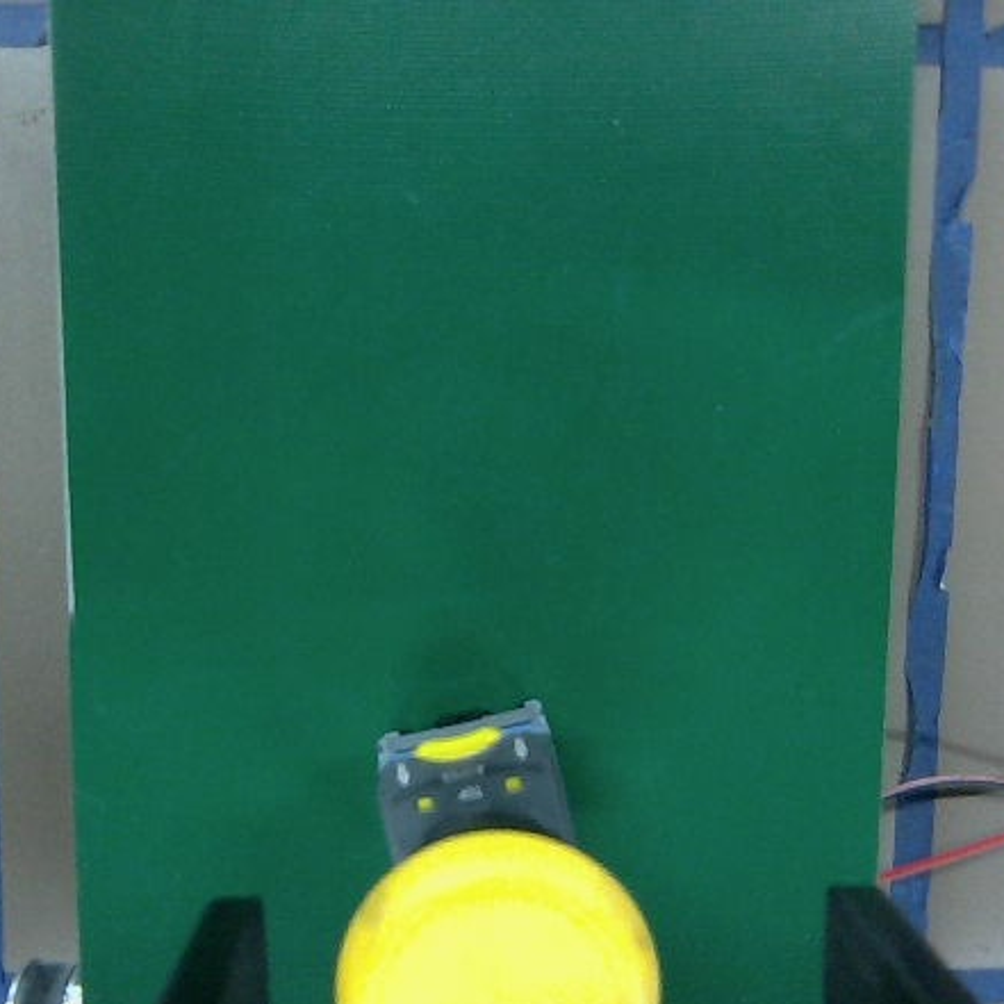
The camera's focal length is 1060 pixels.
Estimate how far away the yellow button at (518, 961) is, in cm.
15.8
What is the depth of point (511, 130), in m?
0.184
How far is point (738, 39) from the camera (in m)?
0.183
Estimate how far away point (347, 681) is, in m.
0.194
